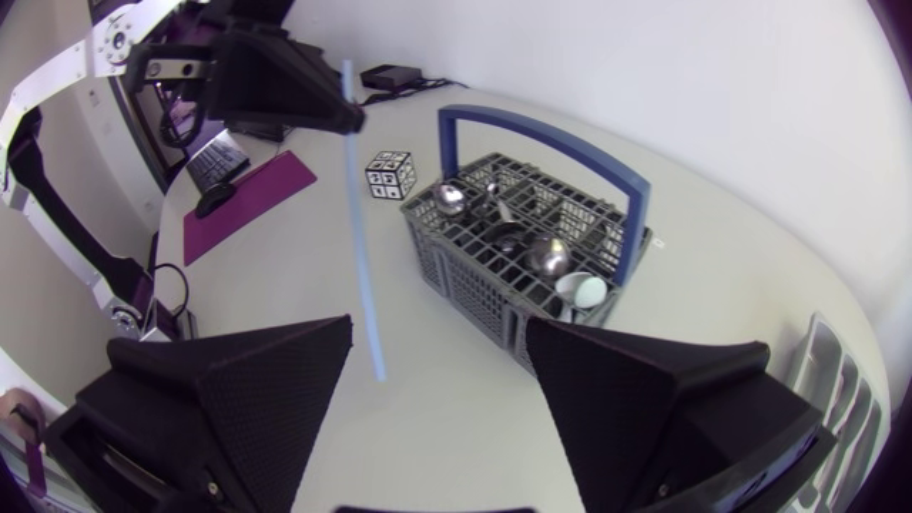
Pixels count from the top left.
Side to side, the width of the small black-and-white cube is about 3.3 in.
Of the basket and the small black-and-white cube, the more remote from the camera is the small black-and-white cube.
